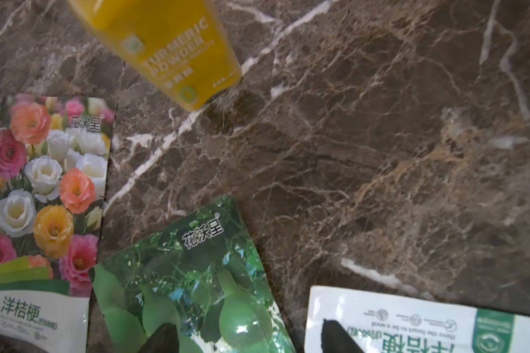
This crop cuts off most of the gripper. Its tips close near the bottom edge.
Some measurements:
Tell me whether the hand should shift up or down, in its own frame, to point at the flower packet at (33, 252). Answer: down
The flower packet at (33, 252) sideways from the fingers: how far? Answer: 0.164 meters left
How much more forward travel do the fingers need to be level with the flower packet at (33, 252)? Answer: 0.082 meters
